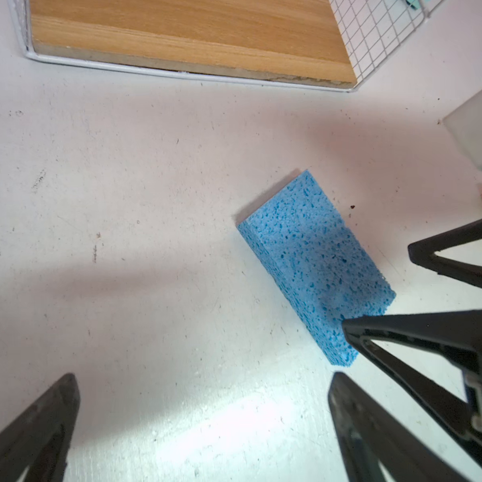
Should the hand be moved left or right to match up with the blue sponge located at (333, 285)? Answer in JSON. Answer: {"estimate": "right"}
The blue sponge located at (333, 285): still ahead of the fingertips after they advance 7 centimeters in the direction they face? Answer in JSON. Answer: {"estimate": true}
